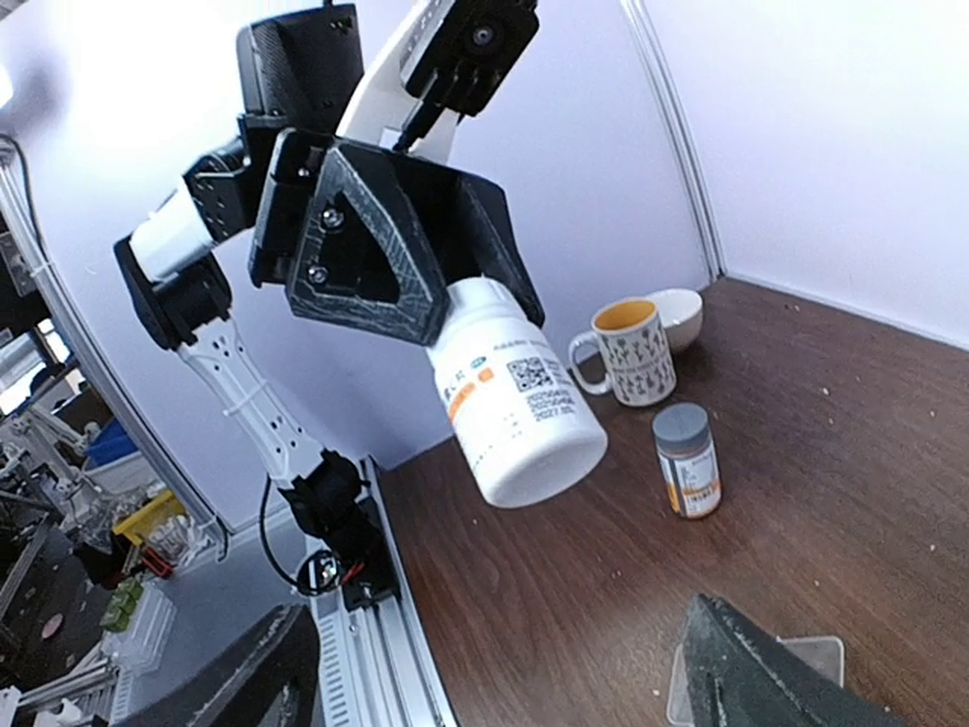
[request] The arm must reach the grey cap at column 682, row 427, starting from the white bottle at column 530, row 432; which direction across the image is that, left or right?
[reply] Right.
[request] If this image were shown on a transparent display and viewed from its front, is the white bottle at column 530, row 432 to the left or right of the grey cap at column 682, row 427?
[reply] Left.
